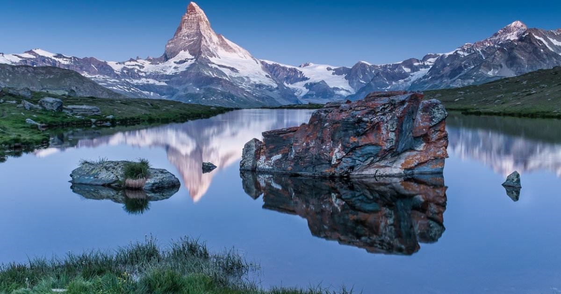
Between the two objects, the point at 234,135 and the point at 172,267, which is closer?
the point at 172,267

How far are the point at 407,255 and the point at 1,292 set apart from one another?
1445cm

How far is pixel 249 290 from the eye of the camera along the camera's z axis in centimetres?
1366

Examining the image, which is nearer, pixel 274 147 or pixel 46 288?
pixel 46 288

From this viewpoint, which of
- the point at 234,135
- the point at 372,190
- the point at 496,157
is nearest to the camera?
the point at 372,190

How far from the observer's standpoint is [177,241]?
1912 centimetres

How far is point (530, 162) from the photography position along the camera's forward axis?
42.1m

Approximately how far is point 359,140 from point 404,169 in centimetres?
447

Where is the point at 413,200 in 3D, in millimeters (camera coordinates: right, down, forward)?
(8360, 3365, 26875)

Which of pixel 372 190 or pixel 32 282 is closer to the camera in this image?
pixel 32 282

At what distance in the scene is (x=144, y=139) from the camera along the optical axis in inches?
2608

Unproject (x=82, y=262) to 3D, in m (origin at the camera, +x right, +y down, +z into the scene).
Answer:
(-7.50, 4.41, 16.23)

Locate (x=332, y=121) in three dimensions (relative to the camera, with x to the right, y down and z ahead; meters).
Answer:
(4.44, -2.23, 36.72)

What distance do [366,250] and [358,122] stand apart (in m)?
18.5

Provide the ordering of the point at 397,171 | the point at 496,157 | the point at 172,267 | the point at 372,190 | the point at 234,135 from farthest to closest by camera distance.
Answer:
the point at 234,135 → the point at 496,157 → the point at 397,171 → the point at 372,190 → the point at 172,267

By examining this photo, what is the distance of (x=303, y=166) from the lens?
36344mm

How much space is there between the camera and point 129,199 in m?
28.3

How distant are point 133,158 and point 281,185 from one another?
1985cm

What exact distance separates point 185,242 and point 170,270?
5282 millimetres

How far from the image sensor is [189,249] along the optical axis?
1805 centimetres

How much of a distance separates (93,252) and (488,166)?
35.9 metres

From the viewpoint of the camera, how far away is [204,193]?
30.3 m

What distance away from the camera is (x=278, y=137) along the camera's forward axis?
129 feet
